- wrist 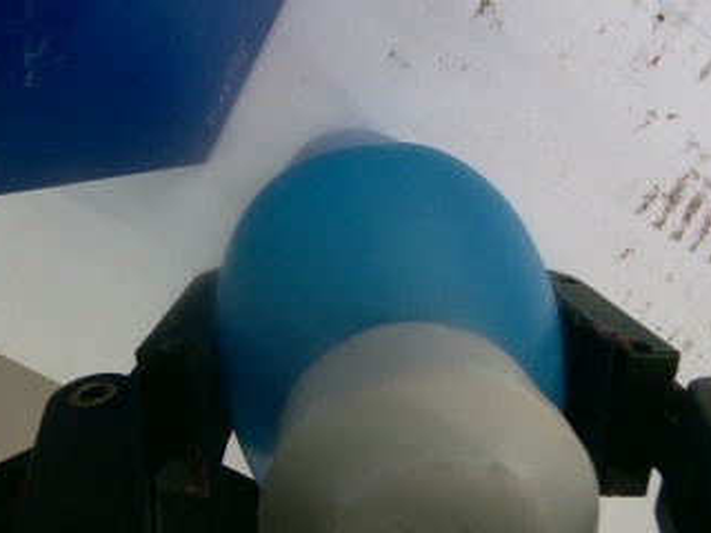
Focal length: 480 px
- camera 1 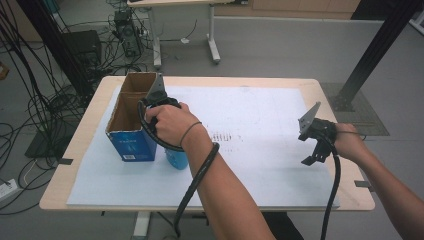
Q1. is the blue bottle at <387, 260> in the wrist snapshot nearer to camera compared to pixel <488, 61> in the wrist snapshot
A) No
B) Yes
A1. B)

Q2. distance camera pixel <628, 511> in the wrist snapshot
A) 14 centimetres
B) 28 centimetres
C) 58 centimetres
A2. B)

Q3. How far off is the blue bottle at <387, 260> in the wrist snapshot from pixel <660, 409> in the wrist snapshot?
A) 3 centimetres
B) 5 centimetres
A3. B)

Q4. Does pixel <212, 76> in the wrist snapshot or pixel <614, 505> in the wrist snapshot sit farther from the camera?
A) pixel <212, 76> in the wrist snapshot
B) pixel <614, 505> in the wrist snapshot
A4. B)

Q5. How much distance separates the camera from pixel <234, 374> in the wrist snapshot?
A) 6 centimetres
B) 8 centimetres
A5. B)

